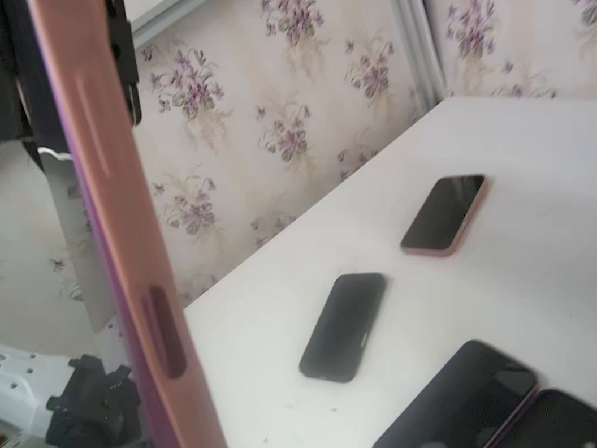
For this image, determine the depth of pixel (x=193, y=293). around 29.9 inches
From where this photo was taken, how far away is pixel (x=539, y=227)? around 17.7 inches
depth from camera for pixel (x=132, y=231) around 2.8 inches
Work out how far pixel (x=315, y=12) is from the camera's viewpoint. around 28.9 inches
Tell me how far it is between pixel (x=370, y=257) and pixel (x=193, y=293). around 15.3 inches
